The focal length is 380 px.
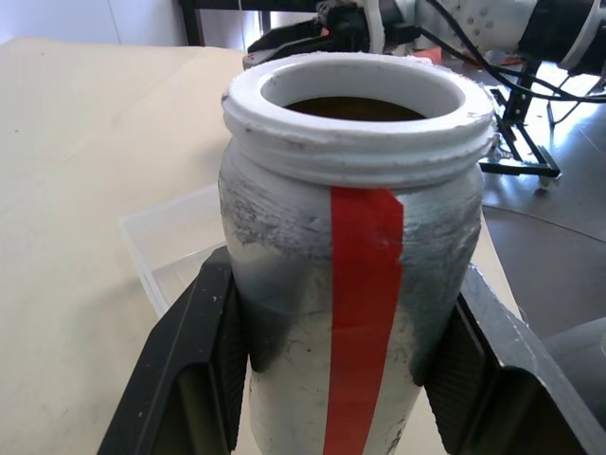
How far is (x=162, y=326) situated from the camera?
63 millimetres

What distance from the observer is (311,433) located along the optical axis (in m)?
0.079

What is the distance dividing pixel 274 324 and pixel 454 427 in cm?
3.8

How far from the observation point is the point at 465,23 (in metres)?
0.311

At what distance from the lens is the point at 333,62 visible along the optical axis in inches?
2.66

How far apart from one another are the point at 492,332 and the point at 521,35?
34.0 centimetres

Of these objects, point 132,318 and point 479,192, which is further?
point 132,318

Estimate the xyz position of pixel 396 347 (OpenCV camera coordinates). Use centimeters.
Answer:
(1.6, 2.0, 6.3)

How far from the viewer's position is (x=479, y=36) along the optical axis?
314 mm

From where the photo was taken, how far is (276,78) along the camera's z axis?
0.065 meters

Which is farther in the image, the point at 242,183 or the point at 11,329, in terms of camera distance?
the point at 11,329

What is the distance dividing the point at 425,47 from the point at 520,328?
33.8cm

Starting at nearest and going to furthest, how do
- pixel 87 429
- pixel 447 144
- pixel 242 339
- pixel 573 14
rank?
pixel 447 144, pixel 242 339, pixel 87 429, pixel 573 14

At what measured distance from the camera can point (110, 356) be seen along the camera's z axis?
0.207 meters

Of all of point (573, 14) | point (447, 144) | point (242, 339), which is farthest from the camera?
point (573, 14)

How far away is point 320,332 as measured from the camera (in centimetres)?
6.1

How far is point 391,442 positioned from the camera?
86 mm

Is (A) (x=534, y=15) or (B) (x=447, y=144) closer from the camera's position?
(B) (x=447, y=144)

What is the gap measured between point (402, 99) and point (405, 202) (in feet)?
0.085

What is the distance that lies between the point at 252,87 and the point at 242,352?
50 millimetres

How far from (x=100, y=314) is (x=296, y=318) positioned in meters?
0.211

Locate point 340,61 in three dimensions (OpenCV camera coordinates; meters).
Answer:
(0.007, -0.031, 0.068)

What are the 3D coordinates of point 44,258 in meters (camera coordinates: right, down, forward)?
(-0.185, 0.021, 0.264)
